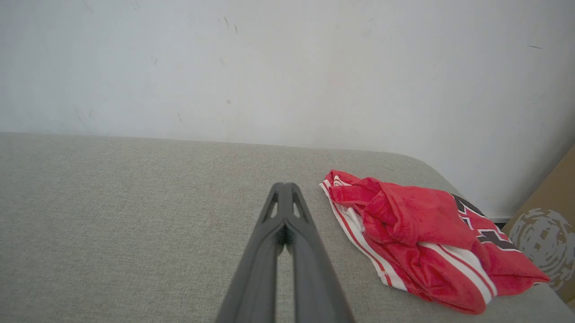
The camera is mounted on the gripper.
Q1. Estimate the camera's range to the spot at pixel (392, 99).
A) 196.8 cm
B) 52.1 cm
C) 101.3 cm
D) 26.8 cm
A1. B) 52.1 cm

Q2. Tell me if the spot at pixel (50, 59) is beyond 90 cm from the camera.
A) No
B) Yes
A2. A) No

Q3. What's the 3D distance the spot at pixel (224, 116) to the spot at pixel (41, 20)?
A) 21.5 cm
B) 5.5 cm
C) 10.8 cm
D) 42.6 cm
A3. D) 42.6 cm

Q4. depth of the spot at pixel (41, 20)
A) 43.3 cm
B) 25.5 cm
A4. A) 43.3 cm

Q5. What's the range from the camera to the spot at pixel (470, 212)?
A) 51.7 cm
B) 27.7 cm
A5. B) 27.7 cm

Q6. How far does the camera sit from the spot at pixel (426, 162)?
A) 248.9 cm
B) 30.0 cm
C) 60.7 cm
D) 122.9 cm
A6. C) 60.7 cm

